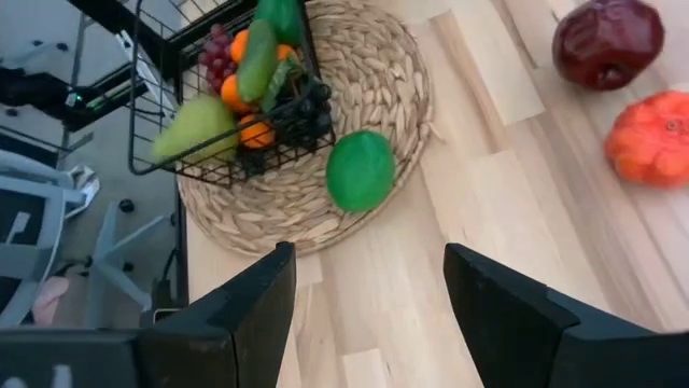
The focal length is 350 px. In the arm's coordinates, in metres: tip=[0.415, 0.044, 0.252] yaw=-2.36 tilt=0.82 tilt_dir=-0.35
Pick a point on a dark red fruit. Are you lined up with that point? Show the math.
Dark red fruit: pixel (608, 39)
Going straight down, the gripper lands at: (463, 305)
Offset right in the image ≈ 0.144 m
Offset up in the image ≈ 0.201 m
Image right, in the arm's axes = (cos(yaw), sin(yaw)) = (cos(-2.36), sin(-2.36)) = (-0.710, -0.704)
Image up, in the arm's axes = (-sin(yaw), cos(yaw)) = (0.704, -0.710)
Move = offset right × image right + offset up × image up = 0.144 × (-0.710, -0.704) + 0.201 × (0.704, -0.710) = (0.039, -0.244) m
Goal = tip + move = (0.415, 0.044) + (0.039, -0.244) = (0.454, -0.200) m
Distance to move = √(0.039² + (-0.244)²) = 0.247 m
Lined up (within 0.02 m)? 0.247 ≥ 0.02, so no
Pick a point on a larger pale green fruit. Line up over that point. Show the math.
Larger pale green fruit: pixel (360, 170)
Going straight down, the gripper lands at: (463, 305)
Offset right in the image ≈ -0.073 m
Offset up in the image ≈ 0.121 m
Image right, in the arm's axes = (cos(yaw), sin(yaw)) = (cos(-2.36), sin(-2.36)) = (-0.710, -0.704)
Image up, in the arm's axes = (-sin(yaw), cos(yaw)) = (0.704, -0.710)
Move = offset right × image right + offset up × image up = -0.073 × (-0.710, -0.704) + 0.121 × (0.704, -0.710) = (0.137, -0.035) m
Goal = tip + move = (0.415, 0.044) + (0.137, -0.035) = (0.552, 0.009) m
Distance to move = √(0.137² + (-0.035)²) = 0.141 m
Lined up to begin with (within 0.02 m)? 0.141 ≥ 0.02, so no
